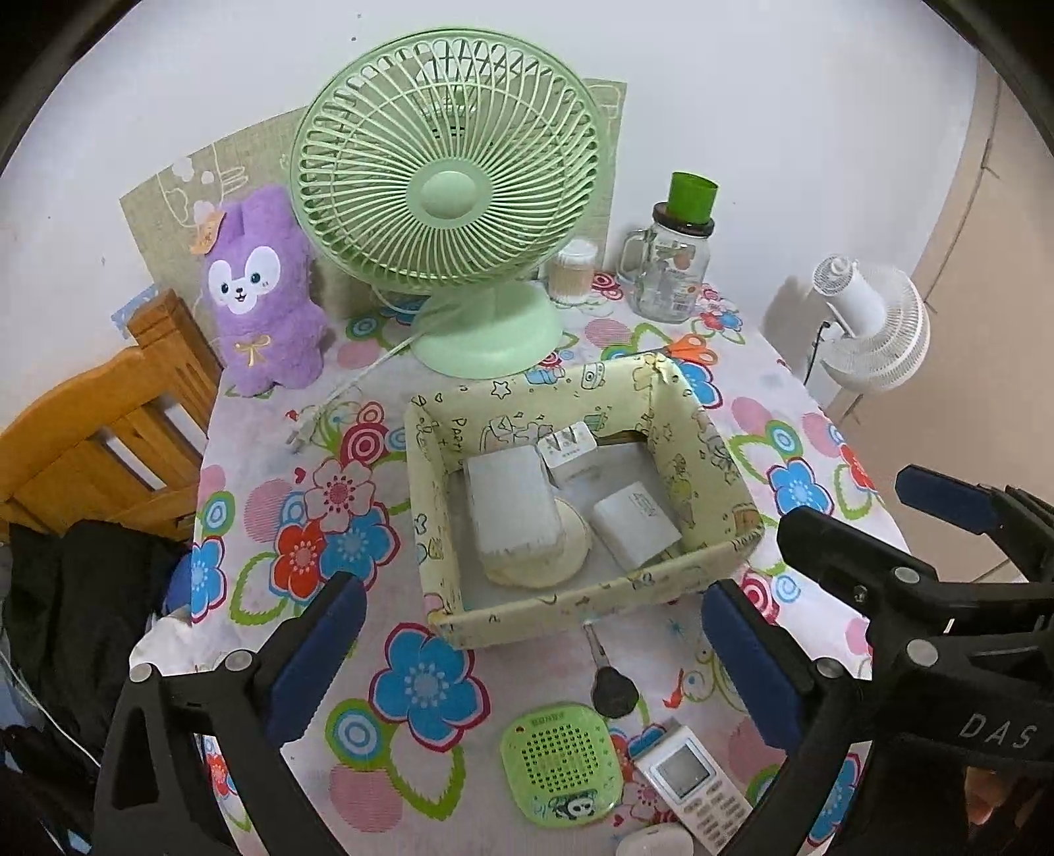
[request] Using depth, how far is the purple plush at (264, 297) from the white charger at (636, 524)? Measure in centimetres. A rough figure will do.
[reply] 40 centimetres
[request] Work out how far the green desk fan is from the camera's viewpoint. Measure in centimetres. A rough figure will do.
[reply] 21 centimetres
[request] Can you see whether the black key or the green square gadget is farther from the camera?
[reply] the black key
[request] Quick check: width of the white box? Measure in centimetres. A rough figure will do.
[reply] 6 centimetres
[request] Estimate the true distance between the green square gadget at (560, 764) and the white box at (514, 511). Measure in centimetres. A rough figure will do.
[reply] 18 centimetres
